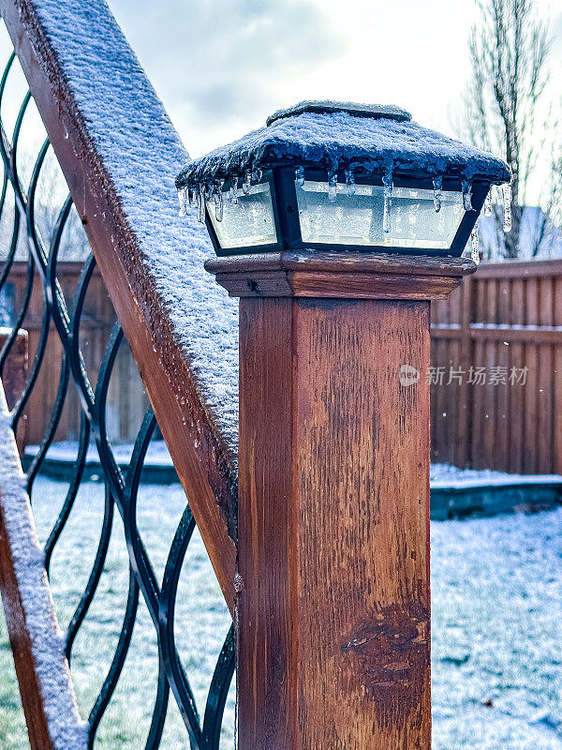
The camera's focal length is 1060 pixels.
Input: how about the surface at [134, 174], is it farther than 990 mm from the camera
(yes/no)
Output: no
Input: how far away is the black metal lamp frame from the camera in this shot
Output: The black metal lamp frame sits about 555 mm away.
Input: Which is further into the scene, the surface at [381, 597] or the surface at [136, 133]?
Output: The surface at [136, 133] is the farther one.
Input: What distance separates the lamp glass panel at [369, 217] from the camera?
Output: Roughly 566 mm from the viewpoint.
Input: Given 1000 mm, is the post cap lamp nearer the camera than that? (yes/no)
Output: yes
